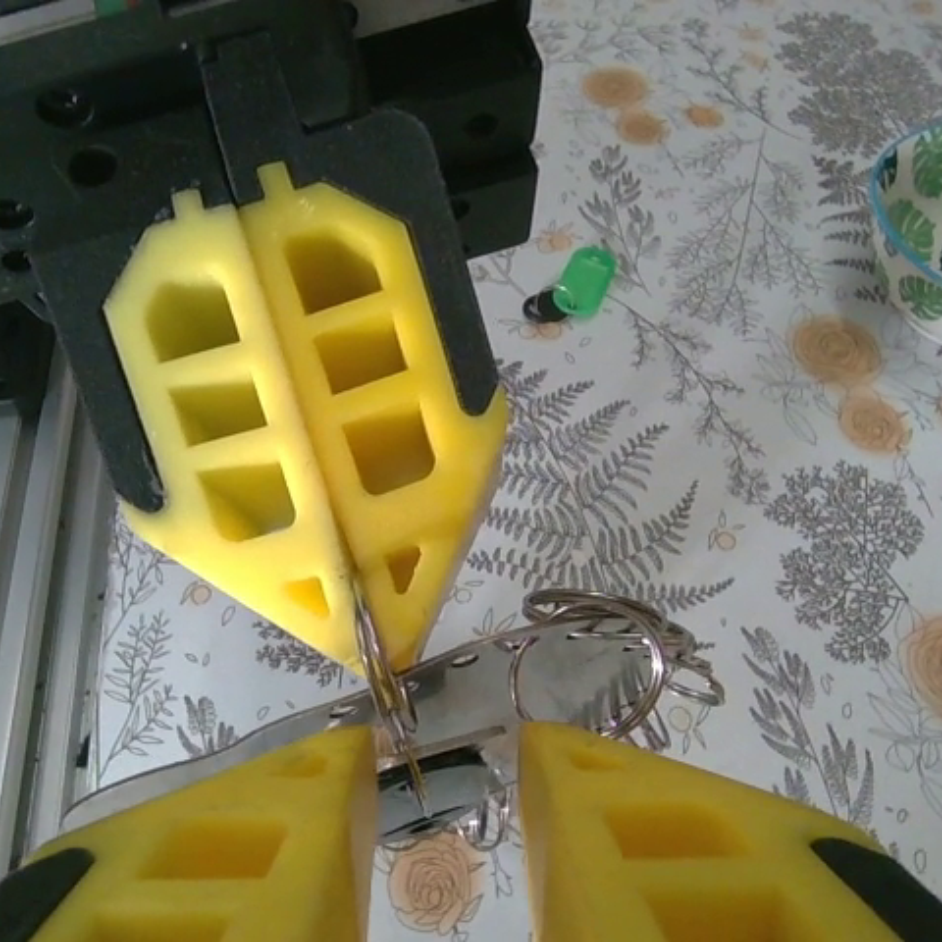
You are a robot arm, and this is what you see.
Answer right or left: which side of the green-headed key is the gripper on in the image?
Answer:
Left
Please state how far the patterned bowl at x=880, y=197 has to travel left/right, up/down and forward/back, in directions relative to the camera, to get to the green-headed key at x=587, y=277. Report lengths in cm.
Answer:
11.7 centimetres left, 2.5 centimetres down, 4.2 centimetres forward
